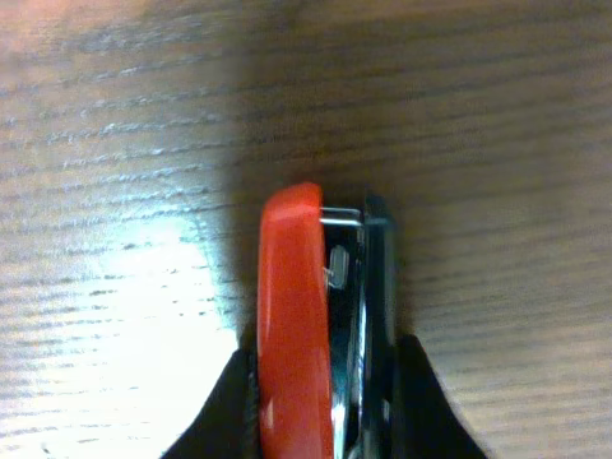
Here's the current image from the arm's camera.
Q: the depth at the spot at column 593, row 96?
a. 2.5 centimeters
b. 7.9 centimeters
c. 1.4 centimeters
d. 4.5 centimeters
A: b
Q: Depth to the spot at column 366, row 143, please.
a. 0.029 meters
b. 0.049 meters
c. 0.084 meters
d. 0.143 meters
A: c
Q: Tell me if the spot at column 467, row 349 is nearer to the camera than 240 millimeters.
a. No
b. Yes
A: b
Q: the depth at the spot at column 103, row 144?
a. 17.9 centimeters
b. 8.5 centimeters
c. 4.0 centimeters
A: b
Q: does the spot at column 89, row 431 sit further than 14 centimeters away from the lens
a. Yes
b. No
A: b
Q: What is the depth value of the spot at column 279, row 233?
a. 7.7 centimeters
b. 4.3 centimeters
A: a
